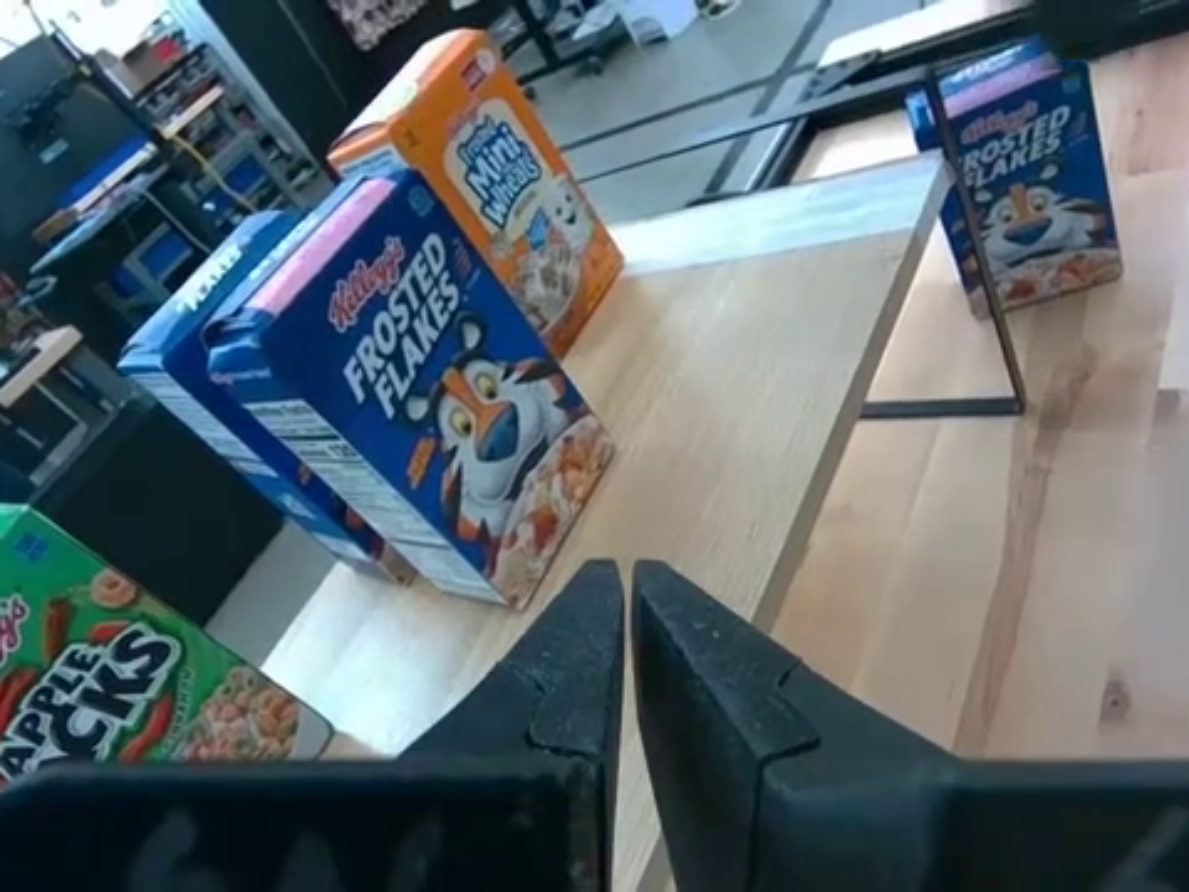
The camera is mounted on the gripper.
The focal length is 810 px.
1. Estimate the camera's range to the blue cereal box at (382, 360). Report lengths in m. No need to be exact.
~0.22 m
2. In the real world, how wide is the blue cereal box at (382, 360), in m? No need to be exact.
~0.08 m
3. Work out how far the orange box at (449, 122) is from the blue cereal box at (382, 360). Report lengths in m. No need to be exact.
~0.14 m
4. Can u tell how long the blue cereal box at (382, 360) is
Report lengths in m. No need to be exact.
~0.13 m
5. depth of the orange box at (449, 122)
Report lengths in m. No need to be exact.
~0.31 m
